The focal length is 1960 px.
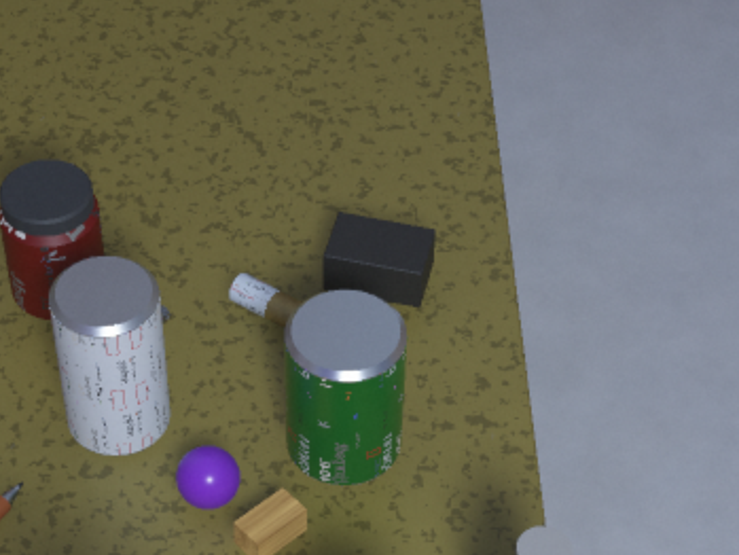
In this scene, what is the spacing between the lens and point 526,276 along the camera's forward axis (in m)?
2.41

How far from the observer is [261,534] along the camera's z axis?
118.4 centimetres

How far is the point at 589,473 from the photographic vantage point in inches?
86.61

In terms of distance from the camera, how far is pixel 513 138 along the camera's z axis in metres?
2.58

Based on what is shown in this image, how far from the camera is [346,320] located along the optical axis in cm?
118.6

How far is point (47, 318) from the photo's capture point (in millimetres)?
1320

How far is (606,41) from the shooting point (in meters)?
2.71

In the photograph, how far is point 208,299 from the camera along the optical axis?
1345mm

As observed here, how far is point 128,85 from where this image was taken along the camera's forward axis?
58.74 inches
